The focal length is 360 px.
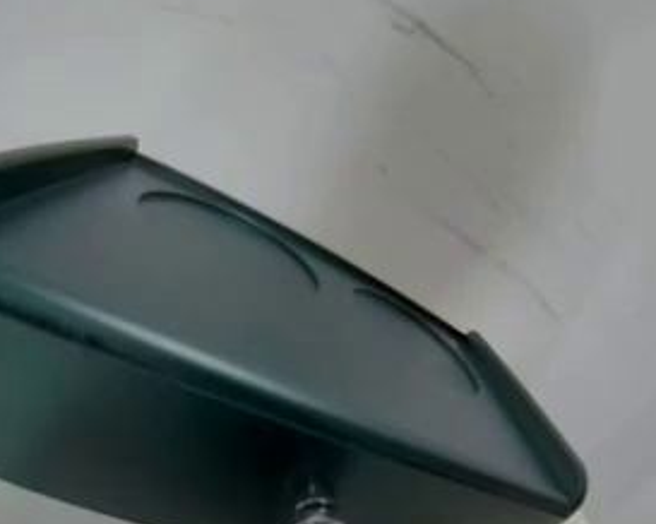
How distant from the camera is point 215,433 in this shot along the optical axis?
0.091 meters

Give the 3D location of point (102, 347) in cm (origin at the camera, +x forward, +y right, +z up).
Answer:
(8.0, -5.7, -1.8)

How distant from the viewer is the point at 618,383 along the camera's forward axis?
603mm

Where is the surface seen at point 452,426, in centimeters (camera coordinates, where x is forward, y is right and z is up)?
(12.5, 4.9, -6.0)

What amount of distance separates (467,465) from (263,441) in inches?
2.92

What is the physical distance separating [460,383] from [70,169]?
0.195 meters

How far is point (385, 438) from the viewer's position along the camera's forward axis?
10.1 cm

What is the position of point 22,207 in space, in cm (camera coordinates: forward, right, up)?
(10.3, -9.9, 2.6)

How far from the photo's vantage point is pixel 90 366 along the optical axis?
0.081m

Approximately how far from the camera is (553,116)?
41.8cm

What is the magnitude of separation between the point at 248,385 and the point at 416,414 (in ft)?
0.208

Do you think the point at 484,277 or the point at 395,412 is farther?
the point at 484,277

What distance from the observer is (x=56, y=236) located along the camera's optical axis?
10.0cm

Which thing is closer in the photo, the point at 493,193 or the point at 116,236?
the point at 116,236

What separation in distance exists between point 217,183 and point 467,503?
0.372m

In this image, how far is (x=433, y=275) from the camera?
468mm

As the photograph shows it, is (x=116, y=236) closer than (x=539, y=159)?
Yes

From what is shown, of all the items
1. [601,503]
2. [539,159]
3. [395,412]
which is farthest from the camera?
[601,503]

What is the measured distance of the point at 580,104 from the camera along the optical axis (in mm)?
416

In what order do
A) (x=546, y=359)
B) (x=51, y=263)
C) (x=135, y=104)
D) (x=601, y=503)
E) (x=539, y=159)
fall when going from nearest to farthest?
(x=51, y=263)
(x=135, y=104)
(x=539, y=159)
(x=546, y=359)
(x=601, y=503)

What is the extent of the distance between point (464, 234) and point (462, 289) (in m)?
0.075

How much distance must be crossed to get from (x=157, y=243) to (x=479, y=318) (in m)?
0.472

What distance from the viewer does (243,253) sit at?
15.3 cm
